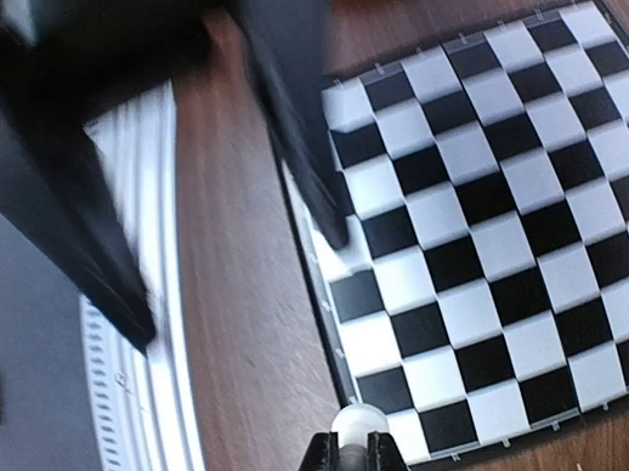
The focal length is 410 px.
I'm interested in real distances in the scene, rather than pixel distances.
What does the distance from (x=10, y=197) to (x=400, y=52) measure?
26.6 cm

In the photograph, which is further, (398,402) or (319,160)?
(398,402)

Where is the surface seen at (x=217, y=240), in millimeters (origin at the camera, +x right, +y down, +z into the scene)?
(-75, 4, 315)

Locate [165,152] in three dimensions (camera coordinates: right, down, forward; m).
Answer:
(-0.135, -0.074, 0.351)

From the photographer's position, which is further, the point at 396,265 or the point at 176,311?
the point at 176,311

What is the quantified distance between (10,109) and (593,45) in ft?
1.043

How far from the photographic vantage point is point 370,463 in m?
0.076

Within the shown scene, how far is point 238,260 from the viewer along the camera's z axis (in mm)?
305

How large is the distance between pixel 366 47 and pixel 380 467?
0.979 feet

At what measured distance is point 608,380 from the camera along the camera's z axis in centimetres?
18.8

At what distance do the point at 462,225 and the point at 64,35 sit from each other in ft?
0.727

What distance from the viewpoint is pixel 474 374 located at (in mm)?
219

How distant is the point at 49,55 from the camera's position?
0.074 m

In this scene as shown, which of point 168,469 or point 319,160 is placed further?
point 168,469

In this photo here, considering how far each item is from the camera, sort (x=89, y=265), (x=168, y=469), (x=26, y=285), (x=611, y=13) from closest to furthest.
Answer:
(x=89, y=265), (x=611, y=13), (x=168, y=469), (x=26, y=285)

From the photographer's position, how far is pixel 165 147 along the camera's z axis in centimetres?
35.2

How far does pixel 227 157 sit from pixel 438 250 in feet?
0.602

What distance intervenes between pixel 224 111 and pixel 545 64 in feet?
0.838

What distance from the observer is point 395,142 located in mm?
260

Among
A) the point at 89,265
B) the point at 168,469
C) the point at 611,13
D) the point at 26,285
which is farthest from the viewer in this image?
the point at 26,285

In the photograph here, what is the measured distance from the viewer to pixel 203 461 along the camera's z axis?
0.289 m

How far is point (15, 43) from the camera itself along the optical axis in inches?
2.57

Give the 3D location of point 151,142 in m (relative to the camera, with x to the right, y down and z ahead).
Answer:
(-0.154, -0.086, 0.360)
